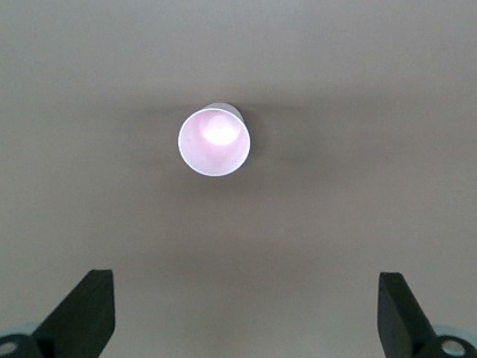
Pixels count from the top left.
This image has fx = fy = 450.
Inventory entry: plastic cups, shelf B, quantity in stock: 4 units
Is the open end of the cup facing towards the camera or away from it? The open end is facing towards the camera.
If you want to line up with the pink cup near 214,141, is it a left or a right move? Left.
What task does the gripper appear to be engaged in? The gripper appears to be approaching a cup, possibly to pick it up.
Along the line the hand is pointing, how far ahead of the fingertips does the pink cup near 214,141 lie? Approximately 39.4 centimetres.
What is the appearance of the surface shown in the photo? It is a plain, greyish surface with soft shadows.
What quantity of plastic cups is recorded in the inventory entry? 4 units
